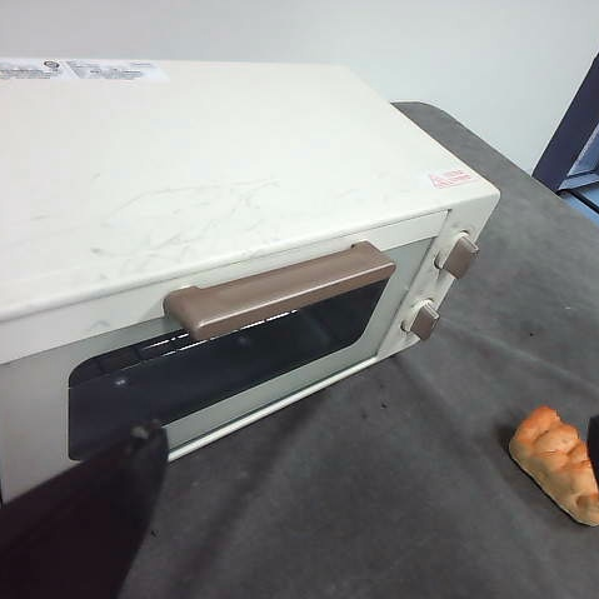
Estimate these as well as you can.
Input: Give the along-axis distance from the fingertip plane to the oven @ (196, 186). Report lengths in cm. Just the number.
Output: 20.5
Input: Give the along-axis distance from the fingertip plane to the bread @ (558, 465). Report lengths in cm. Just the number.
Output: 29.6
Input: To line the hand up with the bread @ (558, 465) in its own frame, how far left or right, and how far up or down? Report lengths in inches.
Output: right 5.9, down 9.0
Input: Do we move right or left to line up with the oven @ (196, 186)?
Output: left
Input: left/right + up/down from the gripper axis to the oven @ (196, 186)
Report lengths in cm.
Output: left 10.0, up 2.0
